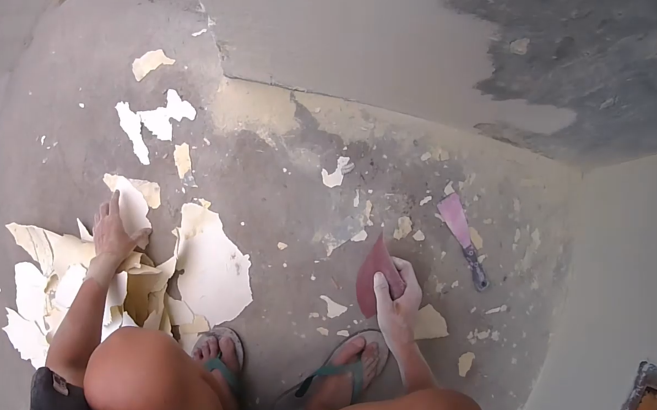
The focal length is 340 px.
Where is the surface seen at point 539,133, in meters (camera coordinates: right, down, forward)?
(0.405, -0.118, 0.538)

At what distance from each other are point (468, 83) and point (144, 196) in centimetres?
59.8

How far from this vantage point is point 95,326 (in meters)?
0.368

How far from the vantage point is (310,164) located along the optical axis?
0.608 metres

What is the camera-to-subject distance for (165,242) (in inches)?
22.87

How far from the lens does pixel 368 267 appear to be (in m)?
0.519

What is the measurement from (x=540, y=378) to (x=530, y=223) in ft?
1.243

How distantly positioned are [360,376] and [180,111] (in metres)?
0.607

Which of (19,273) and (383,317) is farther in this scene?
(19,273)

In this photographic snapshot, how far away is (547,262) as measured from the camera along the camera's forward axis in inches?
24.86

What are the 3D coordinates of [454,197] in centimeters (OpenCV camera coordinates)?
(24.8, -0.9, 63.0)

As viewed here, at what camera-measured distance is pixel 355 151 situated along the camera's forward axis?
0.620 m

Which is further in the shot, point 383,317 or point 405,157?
point 405,157

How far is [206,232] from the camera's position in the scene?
58.4cm

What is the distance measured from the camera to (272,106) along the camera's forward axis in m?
0.609

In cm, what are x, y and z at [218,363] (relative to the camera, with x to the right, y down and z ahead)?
(-18.1, 28.9, 53.5)

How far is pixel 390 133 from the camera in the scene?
0.619 meters

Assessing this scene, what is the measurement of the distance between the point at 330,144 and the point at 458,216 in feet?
0.936

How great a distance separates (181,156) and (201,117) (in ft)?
0.284

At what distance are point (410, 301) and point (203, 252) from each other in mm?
369

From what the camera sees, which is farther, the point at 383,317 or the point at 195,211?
the point at 195,211
